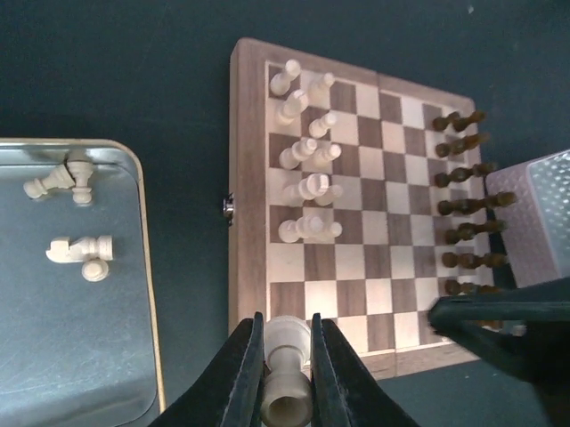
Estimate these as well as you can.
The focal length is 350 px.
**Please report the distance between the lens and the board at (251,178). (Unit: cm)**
27.6 centimeters

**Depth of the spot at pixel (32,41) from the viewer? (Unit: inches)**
9.7 inches

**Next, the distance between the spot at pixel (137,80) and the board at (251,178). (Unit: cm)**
11.9 centimeters

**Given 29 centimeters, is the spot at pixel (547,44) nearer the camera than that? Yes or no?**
no

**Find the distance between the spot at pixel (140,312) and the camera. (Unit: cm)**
24.7 centimeters

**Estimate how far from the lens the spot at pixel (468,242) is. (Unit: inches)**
14.5 inches

